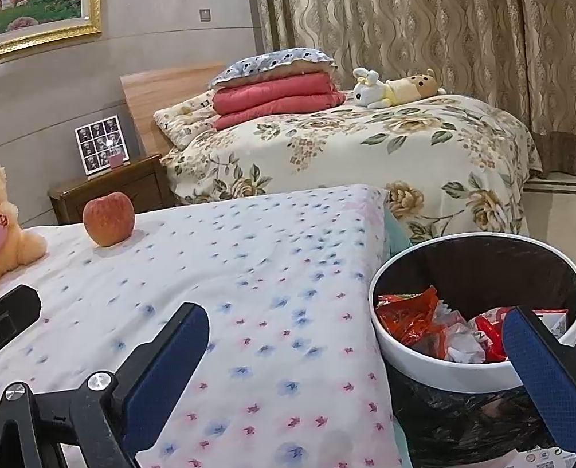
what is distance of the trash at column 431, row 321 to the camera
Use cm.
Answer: 27.3
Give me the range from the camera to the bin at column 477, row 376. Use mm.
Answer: 182
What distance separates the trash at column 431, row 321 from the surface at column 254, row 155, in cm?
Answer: 99.1
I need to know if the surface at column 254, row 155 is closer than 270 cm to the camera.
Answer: Yes
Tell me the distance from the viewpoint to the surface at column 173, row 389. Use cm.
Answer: 8.7
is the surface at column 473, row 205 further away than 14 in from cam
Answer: Yes
